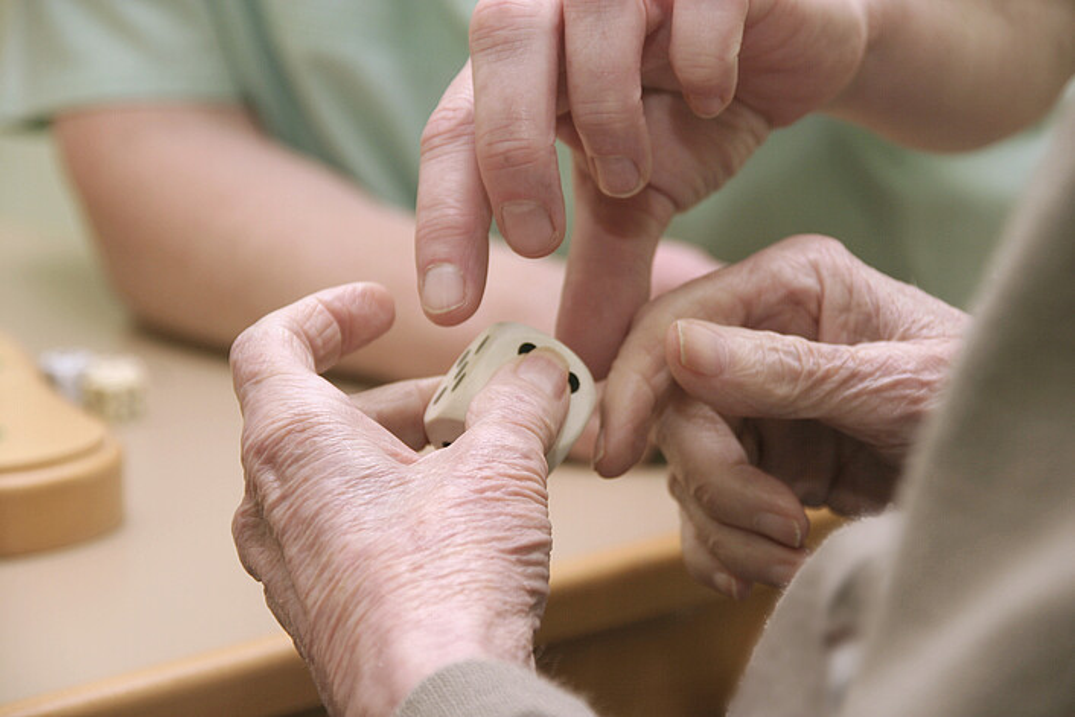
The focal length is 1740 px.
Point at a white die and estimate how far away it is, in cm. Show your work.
Location: (484, 369)
Edges: (437, 388), (593, 381)
Size in the image = √((593 - 437)² + (388 - 381)²) = 156 px
Real size ≈ 3.5 cm
Distance from the camera = focal length · real size / size in the image = 1740 · 3.5 / 156 = 39.0 cm
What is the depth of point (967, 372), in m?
0.264
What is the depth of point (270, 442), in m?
0.356
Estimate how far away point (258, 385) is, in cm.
37.0
